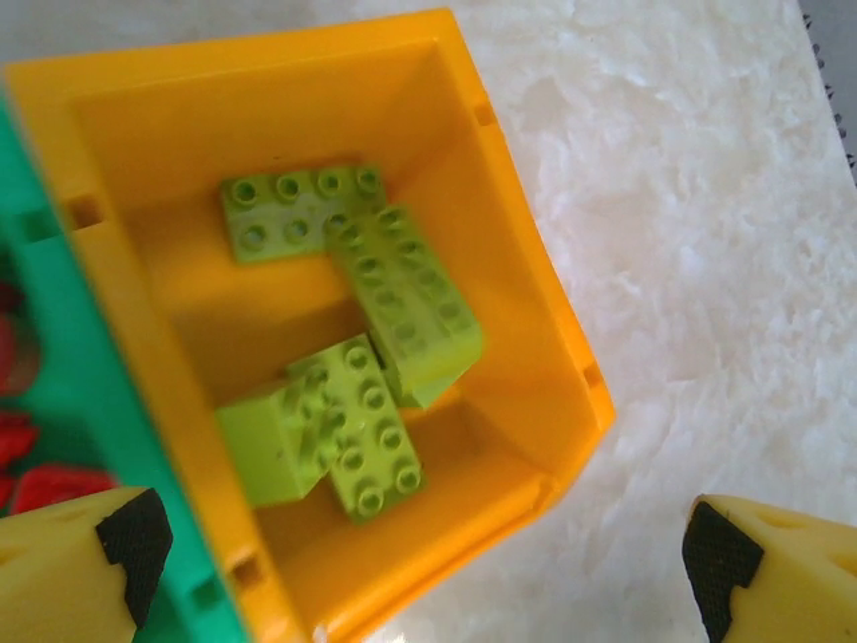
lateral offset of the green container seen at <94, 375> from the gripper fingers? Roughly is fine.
7 cm left, more or less.
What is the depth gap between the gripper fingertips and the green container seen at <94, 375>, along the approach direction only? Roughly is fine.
Close to 3 cm.
